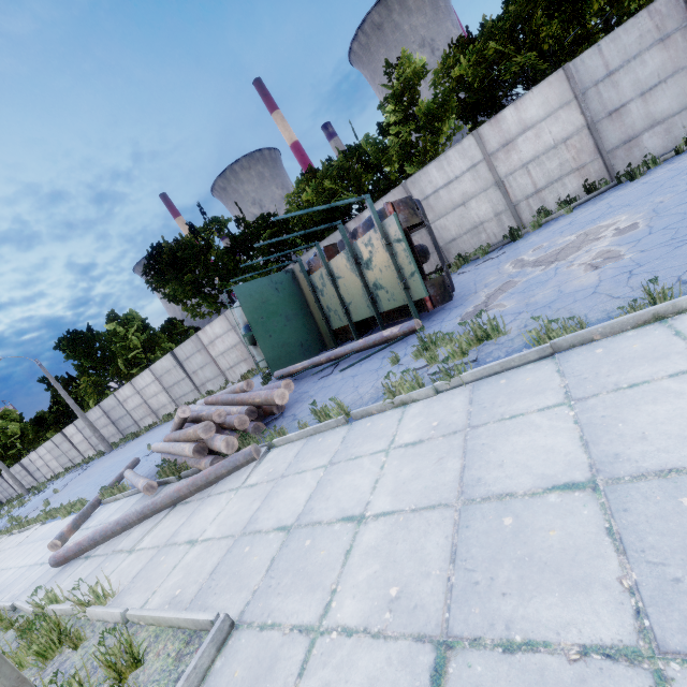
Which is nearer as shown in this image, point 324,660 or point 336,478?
point 324,660

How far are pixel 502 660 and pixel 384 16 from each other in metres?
97.0

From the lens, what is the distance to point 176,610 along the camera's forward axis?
136 inches

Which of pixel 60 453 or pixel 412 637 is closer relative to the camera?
pixel 412 637

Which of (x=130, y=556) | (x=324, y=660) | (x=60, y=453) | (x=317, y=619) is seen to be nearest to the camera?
(x=324, y=660)

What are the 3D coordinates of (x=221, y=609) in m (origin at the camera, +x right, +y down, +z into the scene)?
(-1.18, 2.57, 3.33)

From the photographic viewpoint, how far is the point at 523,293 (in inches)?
253

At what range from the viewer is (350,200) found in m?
7.74

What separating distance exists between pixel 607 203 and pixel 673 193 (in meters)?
2.39

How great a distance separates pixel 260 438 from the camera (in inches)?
273

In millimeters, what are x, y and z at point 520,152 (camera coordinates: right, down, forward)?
(5771, -6227, 11227)

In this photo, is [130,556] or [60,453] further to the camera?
[60,453]

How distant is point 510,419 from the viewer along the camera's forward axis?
3.42 metres

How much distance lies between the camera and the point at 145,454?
50.3ft

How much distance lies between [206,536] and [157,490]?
483 cm

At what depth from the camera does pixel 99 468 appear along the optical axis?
21188 millimetres

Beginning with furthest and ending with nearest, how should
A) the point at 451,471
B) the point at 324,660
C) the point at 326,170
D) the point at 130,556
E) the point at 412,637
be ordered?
the point at 326,170
the point at 130,556
the point at 451,471
the point at 324,660
the point at 412,637

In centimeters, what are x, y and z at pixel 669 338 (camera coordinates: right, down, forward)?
(301, -4, 317)

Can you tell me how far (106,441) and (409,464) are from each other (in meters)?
31.7

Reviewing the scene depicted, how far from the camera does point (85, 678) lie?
3.55 meters

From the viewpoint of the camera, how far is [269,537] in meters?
3.96

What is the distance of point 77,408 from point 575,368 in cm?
3340

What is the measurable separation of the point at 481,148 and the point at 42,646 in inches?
593
